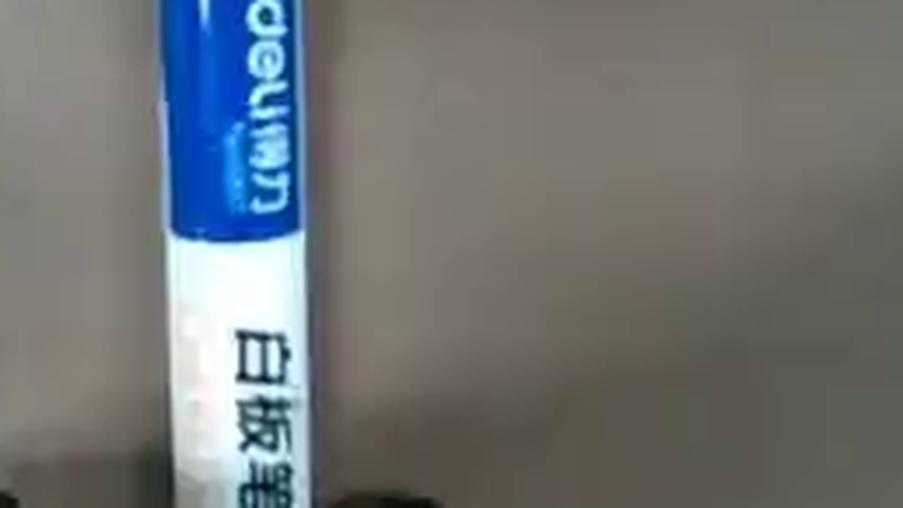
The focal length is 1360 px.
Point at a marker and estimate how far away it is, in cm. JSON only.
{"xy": [232, 19], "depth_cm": 13.0}
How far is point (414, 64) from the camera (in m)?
0.146
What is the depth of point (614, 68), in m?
0.145
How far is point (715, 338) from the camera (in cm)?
14.9
